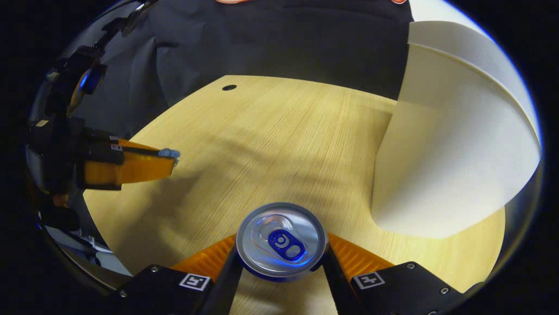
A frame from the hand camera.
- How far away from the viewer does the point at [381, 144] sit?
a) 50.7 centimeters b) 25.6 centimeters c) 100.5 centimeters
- b
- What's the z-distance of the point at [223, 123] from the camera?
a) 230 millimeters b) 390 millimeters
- b
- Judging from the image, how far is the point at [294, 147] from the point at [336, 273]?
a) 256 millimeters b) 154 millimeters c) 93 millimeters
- a
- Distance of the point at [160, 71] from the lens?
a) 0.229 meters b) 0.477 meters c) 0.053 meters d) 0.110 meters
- b
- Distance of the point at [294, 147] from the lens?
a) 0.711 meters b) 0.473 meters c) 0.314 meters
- c
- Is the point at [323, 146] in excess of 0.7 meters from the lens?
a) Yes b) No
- b
